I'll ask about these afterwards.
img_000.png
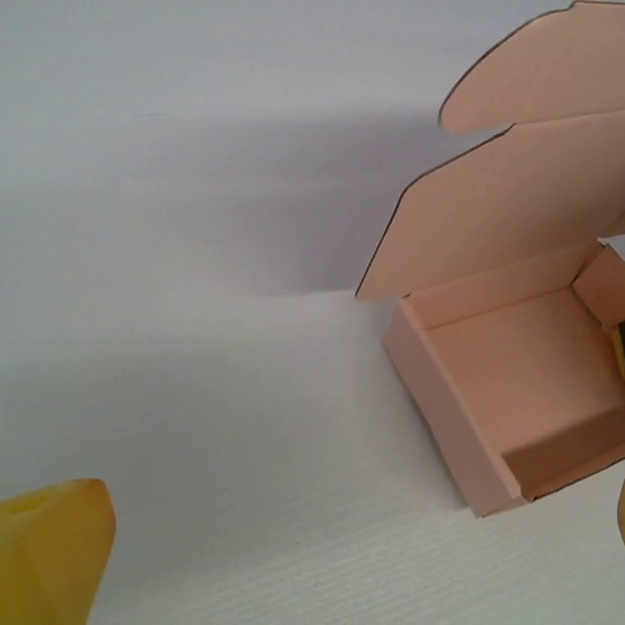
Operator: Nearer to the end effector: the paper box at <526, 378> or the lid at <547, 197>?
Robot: The closer one is the lid.
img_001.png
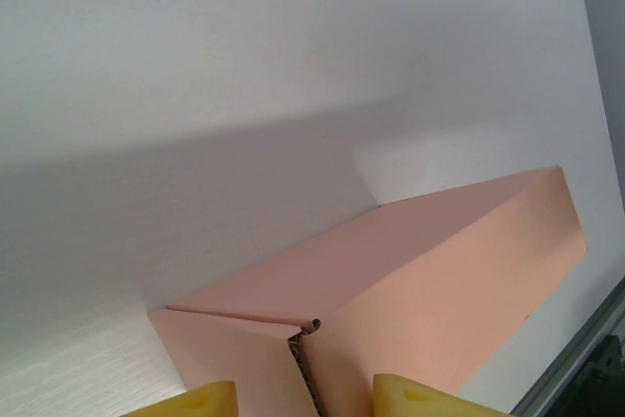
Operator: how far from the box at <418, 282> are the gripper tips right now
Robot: Something like 1.8 in.
